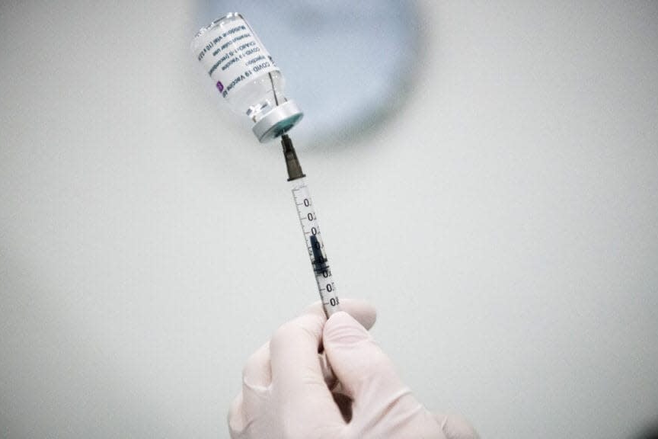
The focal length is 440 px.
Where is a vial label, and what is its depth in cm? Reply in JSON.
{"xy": [232, 54], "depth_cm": 16.6}
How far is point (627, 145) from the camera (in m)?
0.233
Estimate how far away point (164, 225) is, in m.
0.218
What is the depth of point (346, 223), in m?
0.231
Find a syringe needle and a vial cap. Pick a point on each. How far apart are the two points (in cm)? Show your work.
Syringe needle: at (291, 158), depth ≈ 18.1 cm
Vial cap: at (278, 121), depth ≈ 16.7 cm
Gap in the image plane ≈ 1.3 cm
Depth gap = 18.1 - 16.7 = 1.4 cm
Distance = √(gap in the image plane² + depth gap²) = √(1.3² + 1.4²) = 1.9 cm
